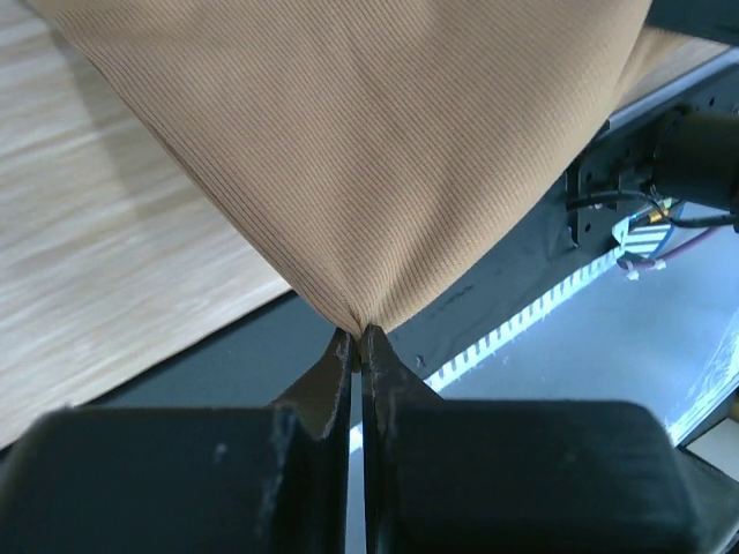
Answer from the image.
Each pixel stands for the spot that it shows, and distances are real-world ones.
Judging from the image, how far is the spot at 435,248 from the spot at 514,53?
Best guess: 6.4 centimetres.
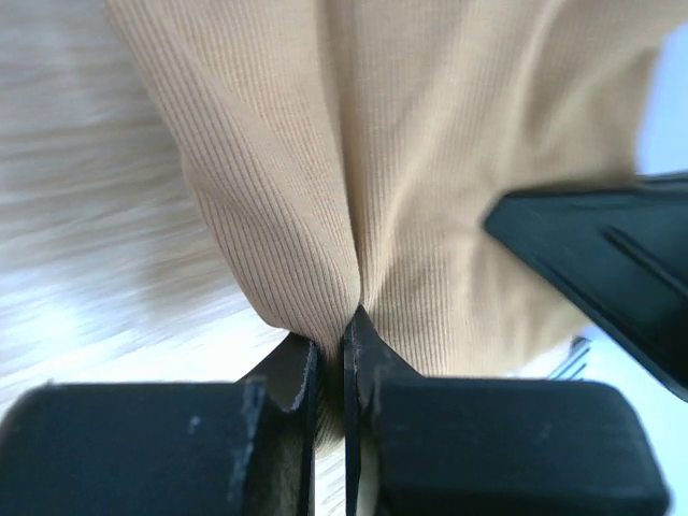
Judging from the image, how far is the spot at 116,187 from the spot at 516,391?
Best guess: 18.0 centimetres.
